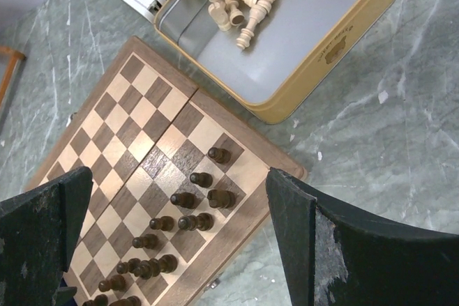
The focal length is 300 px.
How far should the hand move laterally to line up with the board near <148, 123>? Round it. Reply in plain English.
The left/right gap between the gripper fingers and the board near <148, 123> measures 0.04 meters to the left.
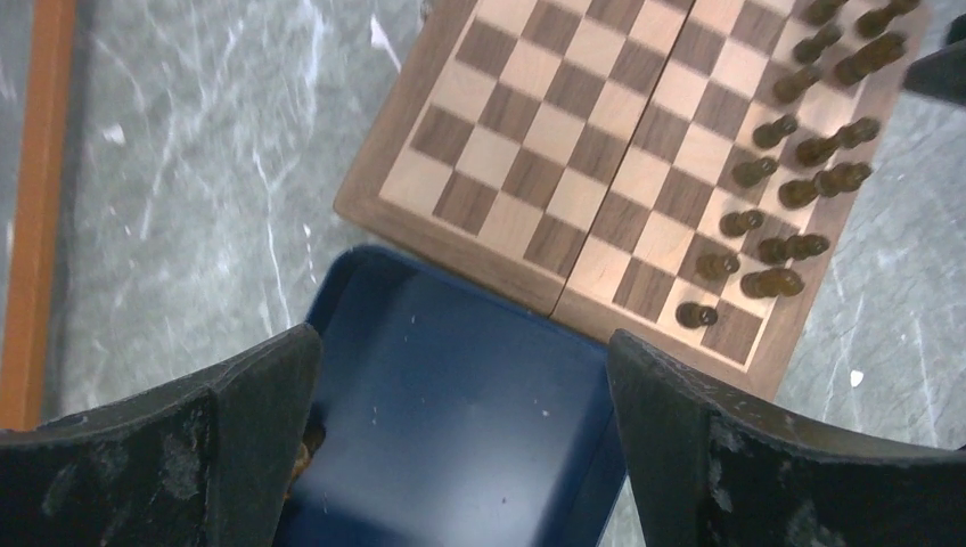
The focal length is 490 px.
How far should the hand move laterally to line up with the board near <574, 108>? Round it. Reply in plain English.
The left/right gap between the gripper fingers and the board near <574, 108> measures 0.06 meters to the right.
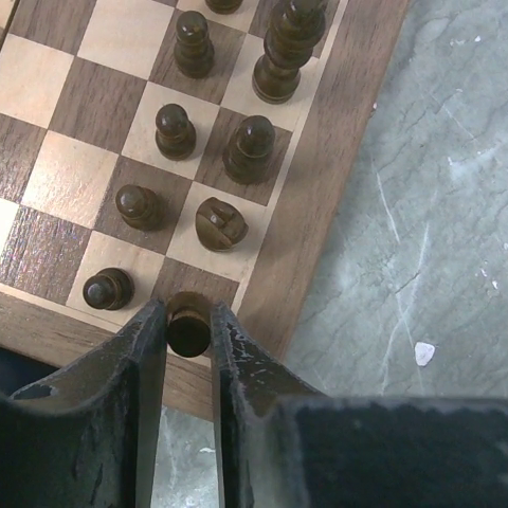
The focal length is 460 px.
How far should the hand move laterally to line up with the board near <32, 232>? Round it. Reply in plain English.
The left/right gap between the gripper fingers and the board near <32, 232> measures 0.06 meters to the left.
